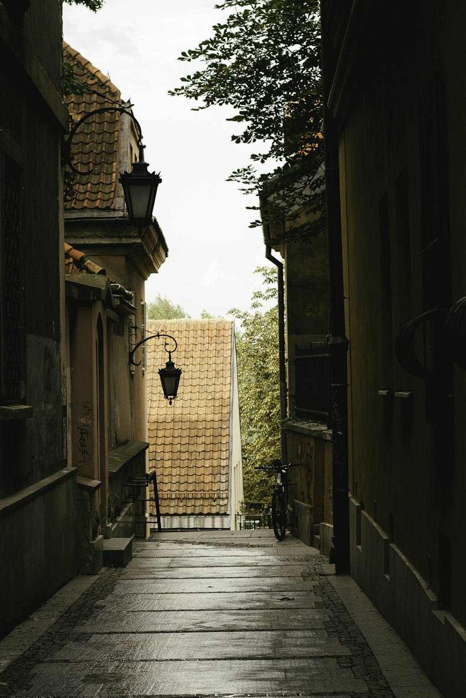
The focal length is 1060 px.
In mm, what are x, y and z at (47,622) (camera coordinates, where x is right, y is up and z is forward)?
(-1543, -2280, 8812)

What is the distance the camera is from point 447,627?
5.86m

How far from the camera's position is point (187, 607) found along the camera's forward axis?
9.47m

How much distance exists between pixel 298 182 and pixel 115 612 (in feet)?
28.6

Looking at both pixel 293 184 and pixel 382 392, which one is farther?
pixel 293 184

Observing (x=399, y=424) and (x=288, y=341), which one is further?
(x=288, y=341)

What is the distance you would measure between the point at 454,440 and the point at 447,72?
2.05 meters

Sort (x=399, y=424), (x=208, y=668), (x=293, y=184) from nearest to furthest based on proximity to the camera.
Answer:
(x=208, y=668), (x=399, y=424), (x=293, y=184)

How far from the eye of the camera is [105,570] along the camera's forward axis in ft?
41.1

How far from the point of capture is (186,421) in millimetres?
30640

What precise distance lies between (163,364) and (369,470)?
21866 millimetres

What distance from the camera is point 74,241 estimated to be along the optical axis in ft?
59.9

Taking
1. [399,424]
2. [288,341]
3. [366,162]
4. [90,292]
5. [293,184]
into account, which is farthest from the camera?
[288,341]

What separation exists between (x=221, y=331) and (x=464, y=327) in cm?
2955

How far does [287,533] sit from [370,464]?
9.34 m

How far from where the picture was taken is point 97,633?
8296 mm

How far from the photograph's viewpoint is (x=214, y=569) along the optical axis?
1245 cm

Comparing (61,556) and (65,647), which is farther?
(61,556)

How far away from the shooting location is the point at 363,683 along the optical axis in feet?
21.1

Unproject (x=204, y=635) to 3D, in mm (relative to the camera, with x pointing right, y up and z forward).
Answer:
(-221, -2185, 8083)

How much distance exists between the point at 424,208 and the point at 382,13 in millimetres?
2795

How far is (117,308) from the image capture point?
1635cm

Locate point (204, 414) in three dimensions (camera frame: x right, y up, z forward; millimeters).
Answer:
(-823, -1899, 30702)
